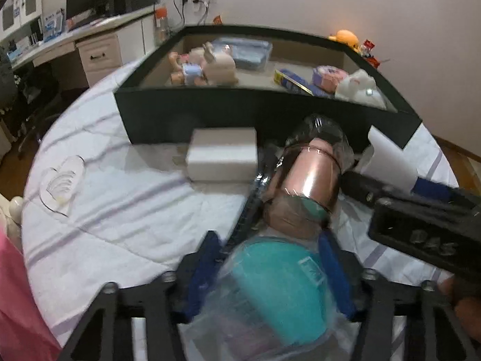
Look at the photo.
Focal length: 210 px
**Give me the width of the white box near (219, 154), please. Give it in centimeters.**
5.0

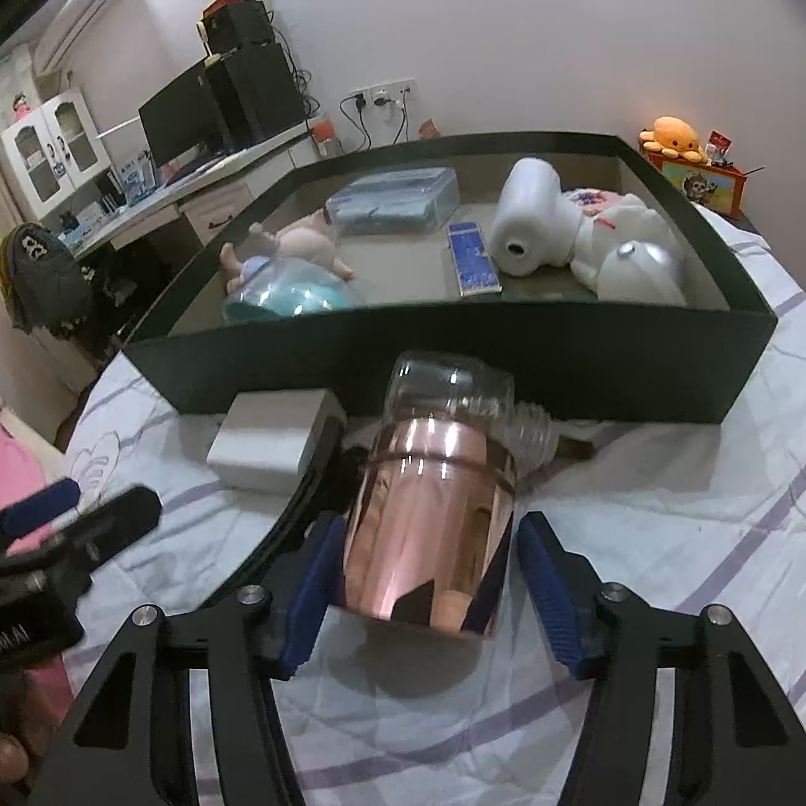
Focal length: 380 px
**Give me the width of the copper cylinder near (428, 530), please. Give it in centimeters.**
4.1

